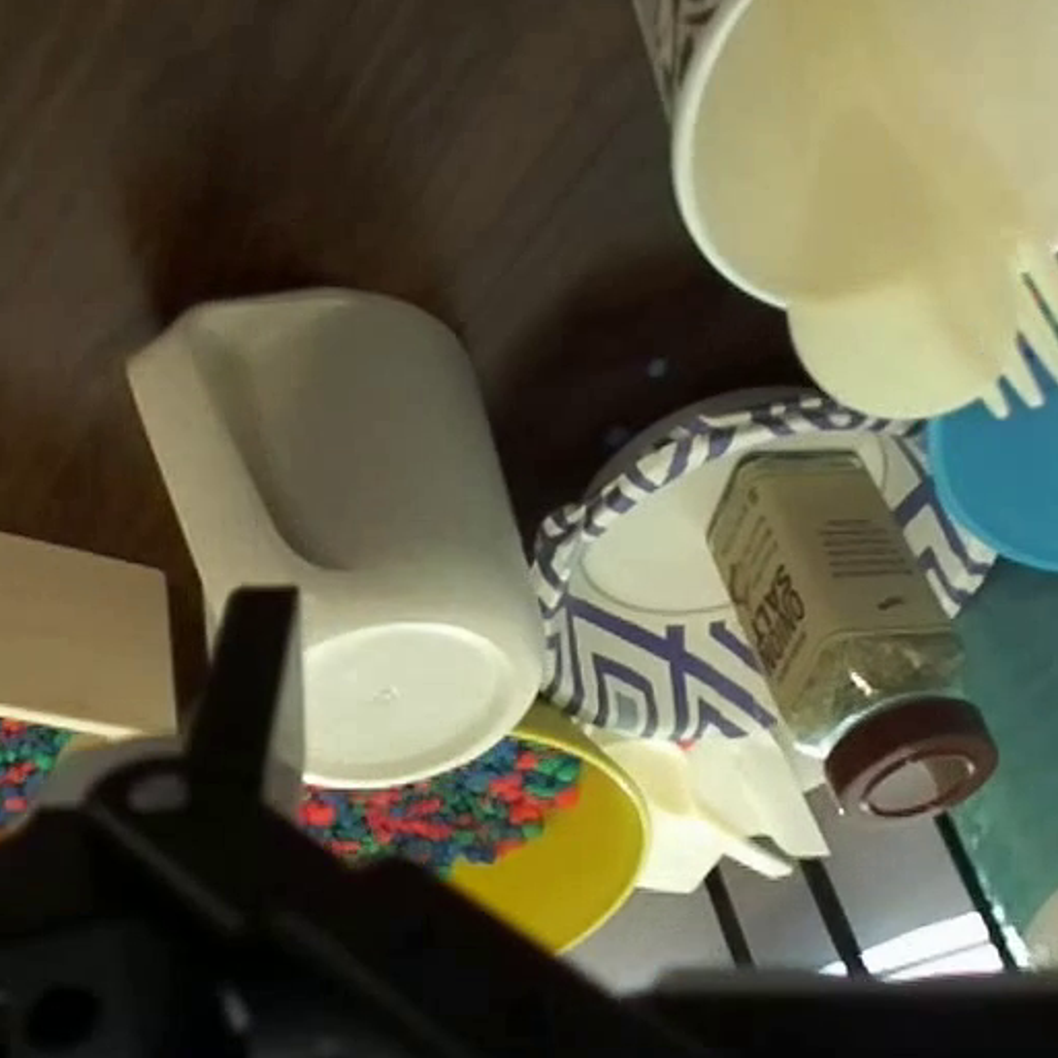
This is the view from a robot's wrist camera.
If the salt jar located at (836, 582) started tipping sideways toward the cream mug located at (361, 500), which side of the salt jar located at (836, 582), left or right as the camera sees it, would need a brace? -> left
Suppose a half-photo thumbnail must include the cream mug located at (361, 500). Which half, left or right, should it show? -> left
